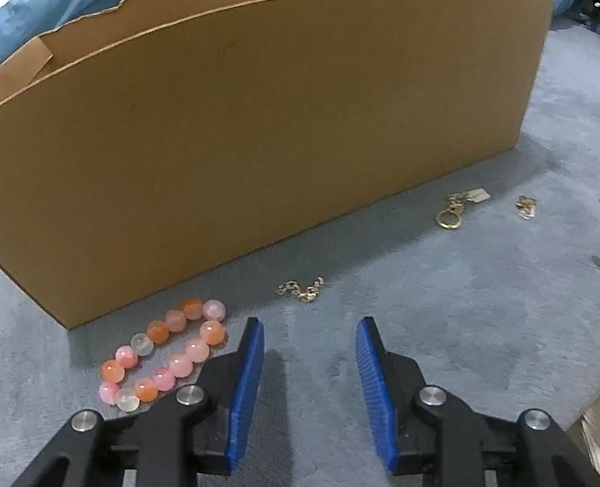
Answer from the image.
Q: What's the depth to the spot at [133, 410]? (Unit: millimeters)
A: 121 mm
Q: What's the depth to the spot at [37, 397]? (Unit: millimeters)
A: 123 mm
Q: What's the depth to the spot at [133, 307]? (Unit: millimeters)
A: 155 mm
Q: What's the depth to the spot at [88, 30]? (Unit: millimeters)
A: 216 mm
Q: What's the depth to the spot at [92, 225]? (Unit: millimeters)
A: 118 mm
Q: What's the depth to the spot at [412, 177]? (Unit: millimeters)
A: 180 mm
